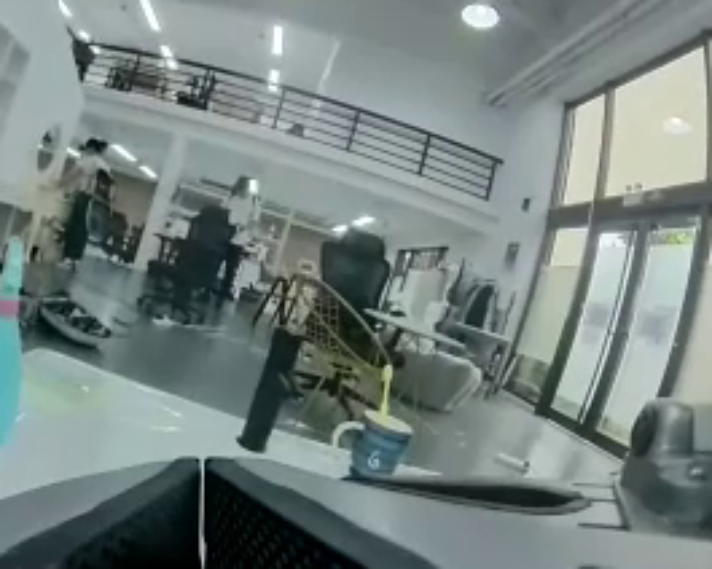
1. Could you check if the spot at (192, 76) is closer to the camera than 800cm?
Yes.
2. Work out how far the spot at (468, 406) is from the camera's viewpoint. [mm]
4141mm.
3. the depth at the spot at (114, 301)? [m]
2.92m.
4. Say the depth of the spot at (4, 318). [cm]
27cm.
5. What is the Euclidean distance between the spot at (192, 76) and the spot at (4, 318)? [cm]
689cm.
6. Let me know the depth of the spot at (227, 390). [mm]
2100mm.
